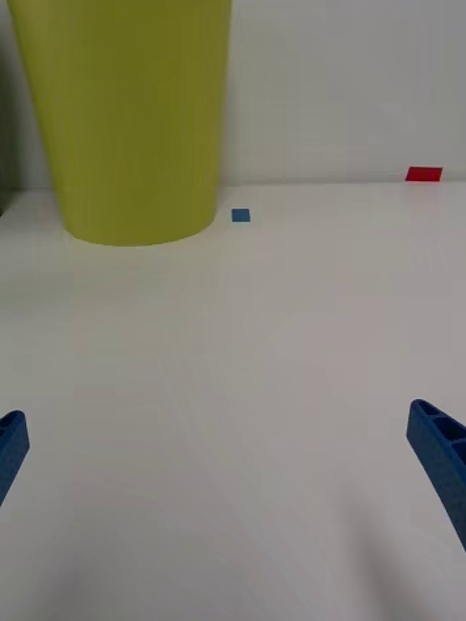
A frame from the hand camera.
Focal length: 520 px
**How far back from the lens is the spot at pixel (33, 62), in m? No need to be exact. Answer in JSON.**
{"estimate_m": 0.40}

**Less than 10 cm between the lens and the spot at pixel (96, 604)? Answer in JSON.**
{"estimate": false}

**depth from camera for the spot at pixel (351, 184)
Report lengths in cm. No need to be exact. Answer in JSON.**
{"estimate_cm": 63}

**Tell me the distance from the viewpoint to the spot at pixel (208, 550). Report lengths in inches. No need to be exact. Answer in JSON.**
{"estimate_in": 8}

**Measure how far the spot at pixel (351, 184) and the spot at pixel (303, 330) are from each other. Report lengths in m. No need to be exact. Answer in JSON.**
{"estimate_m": 0.34}

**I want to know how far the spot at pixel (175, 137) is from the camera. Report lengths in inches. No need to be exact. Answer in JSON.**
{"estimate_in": 17}

